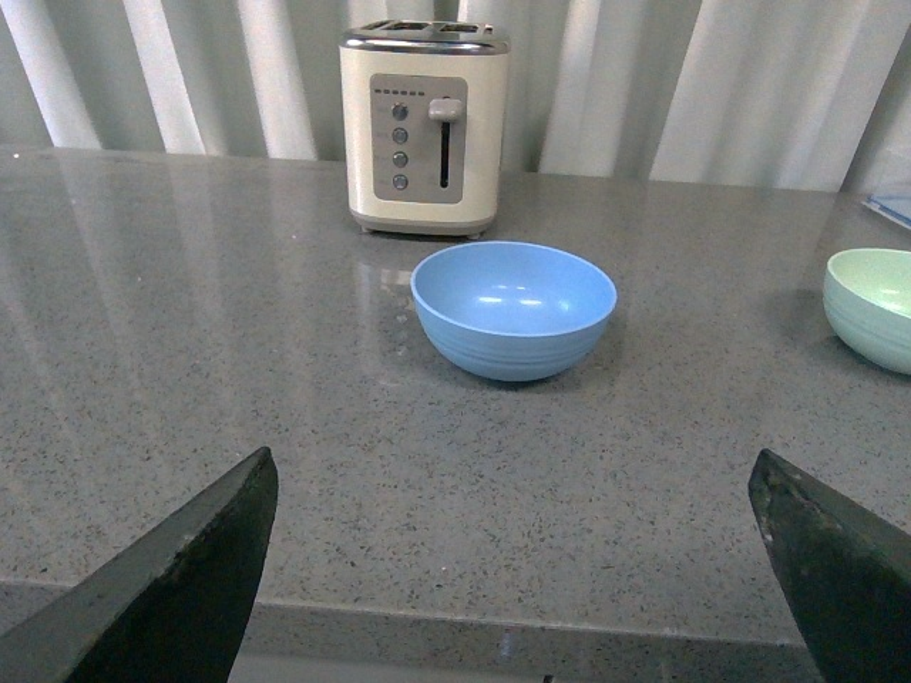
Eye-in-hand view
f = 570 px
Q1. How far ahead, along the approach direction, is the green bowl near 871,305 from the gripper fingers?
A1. 10.4 in.

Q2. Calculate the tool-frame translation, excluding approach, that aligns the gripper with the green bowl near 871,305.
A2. Right: 10.7 in; down: 3.7 in.

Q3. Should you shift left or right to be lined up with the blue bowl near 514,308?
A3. Right.

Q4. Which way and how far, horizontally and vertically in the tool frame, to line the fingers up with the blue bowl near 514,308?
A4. Right: 1.5 in; down: 4.8 in.

